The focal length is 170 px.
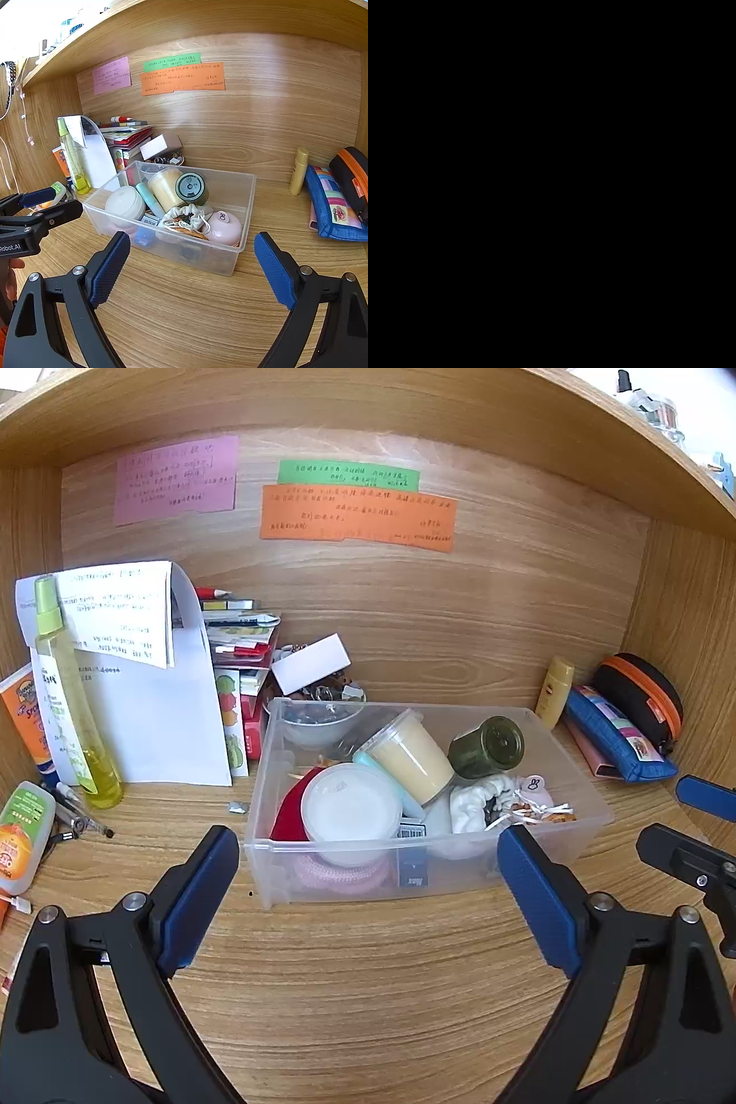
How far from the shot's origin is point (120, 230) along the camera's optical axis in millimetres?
253

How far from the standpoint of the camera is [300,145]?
31.6 cm

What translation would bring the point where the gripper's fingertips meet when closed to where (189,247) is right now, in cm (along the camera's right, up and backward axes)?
(0.0, -3.6, -6.7)

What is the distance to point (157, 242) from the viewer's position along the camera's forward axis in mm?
219

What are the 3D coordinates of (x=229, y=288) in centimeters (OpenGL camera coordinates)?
(5.8, -13.6, -19.3)

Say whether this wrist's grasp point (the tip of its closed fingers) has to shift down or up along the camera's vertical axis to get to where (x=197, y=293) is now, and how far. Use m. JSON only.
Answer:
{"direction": "down", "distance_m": 0.102}

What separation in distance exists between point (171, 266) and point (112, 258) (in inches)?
6.90

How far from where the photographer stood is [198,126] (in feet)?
1.28

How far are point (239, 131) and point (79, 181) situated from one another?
1.389 ft

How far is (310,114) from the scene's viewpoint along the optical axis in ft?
0.89

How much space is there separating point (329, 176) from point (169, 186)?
312 mm

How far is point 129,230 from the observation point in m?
0.24

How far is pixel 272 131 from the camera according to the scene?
32.9 cm

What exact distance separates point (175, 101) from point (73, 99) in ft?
1.18

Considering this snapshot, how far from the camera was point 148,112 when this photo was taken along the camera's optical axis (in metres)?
0.42

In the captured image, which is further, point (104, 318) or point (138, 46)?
point (138, 46)

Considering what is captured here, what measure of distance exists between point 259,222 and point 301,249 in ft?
0.30

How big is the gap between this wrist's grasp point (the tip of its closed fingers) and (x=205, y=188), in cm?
11.0

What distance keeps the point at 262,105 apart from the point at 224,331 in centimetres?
39.1

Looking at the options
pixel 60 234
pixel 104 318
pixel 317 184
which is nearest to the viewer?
pixel 104 318

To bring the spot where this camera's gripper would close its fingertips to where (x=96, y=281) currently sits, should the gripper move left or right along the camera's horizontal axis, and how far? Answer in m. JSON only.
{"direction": "left", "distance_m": 0.046}

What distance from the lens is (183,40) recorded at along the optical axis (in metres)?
0.28

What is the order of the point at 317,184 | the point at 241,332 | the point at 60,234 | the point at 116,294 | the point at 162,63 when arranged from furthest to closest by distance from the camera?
the point at 162,63 > the point at 60,234 > the point at 317,184 > the point at 116,294 > the point at 241,332

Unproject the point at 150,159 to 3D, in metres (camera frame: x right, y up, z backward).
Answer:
(-0.078, 0.057, -0.399)

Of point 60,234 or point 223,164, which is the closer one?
point 60,234

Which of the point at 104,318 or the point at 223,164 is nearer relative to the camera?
the point at 104,318

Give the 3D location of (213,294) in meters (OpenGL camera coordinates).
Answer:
(0.037, -0.141, -0.189)
